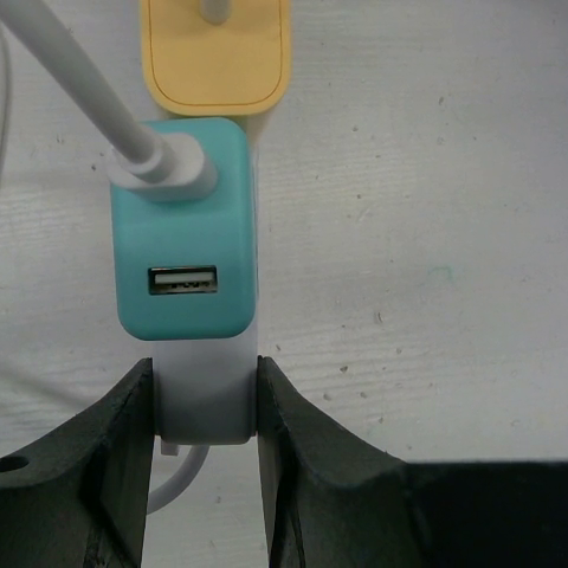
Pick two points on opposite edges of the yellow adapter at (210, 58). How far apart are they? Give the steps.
Real size ≈ 3.7 cm
Opposite edges: (142, 58), (291, 58)
Size in pixels = 291 − 142 = 149 px
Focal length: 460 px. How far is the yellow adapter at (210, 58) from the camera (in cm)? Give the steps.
Distance = focal length × real size / size in pixels = 460 × 3.7 / 149 = 11.4 cm
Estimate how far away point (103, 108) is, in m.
0.08
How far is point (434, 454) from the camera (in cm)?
22.3
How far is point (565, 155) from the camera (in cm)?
22.4
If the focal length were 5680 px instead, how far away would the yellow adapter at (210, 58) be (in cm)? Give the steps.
Distance = focal length × real size / size in pixels = 5680 × 3.7 / 149 = 141.0 cm
